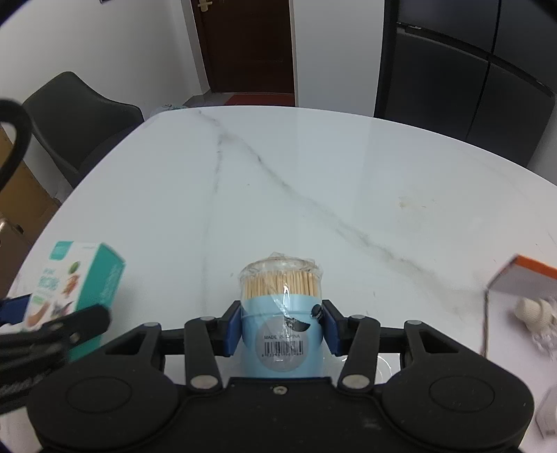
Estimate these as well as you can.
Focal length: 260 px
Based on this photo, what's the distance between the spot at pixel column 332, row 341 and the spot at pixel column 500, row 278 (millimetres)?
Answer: ~161 millimetres
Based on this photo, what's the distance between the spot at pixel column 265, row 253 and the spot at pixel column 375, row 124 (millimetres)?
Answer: ~246 millimetres
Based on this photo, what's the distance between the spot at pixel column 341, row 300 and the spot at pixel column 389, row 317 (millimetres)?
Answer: ~38 millimetres
